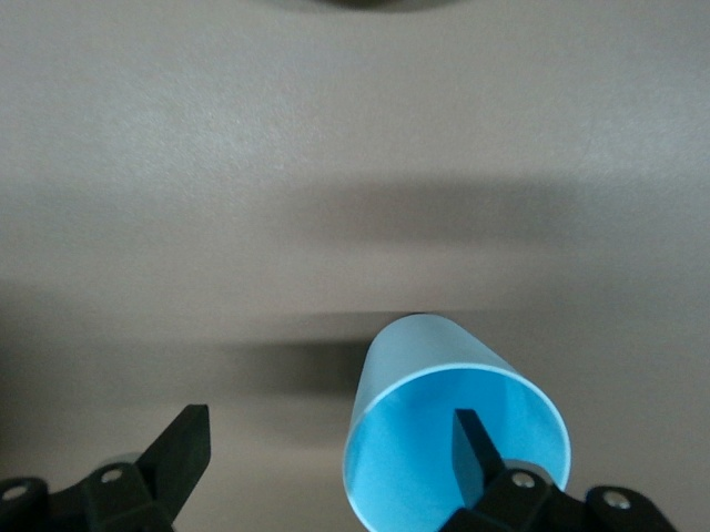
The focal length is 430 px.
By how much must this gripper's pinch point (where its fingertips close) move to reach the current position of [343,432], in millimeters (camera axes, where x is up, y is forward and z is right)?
(-26, 70, 2)

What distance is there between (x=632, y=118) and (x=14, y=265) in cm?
30.7

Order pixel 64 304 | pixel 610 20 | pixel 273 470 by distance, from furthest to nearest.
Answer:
pixel 273 470
pixel 64 304
pixel 610 20

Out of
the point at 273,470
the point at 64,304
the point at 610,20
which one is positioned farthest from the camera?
the point at 273,470

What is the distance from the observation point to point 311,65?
192 mm

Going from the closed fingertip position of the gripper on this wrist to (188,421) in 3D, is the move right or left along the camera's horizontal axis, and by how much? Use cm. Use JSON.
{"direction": "left", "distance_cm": 4.4}

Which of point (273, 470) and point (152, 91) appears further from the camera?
point (273, 470)

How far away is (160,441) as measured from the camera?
0.12 meters

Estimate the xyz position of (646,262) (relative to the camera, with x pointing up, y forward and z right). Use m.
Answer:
(0.004, 0.214, 0.144)

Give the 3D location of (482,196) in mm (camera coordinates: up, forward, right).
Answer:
(36, 206, 59)

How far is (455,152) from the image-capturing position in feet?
0.66

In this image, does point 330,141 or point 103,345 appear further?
point 103,345

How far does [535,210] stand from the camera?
208mm

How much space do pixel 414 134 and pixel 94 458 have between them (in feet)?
0.80

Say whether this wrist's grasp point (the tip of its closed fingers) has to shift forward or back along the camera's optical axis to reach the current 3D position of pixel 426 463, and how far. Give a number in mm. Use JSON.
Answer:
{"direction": "forward", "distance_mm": 26}

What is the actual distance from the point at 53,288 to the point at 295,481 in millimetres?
163

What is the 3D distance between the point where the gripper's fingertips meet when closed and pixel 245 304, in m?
0.08

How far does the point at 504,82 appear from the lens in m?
0.20

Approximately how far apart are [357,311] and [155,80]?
0.470 feet

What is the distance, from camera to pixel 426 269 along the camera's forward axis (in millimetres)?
214

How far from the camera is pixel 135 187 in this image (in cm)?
20.4

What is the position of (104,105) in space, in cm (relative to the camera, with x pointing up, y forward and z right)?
(7.6, 19.5, -11.6)

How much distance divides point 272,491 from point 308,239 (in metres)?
0.15

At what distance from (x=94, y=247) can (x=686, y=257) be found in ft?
0.96

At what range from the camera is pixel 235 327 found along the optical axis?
0.22m

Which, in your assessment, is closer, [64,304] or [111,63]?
[111,63]

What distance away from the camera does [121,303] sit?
0.710ft
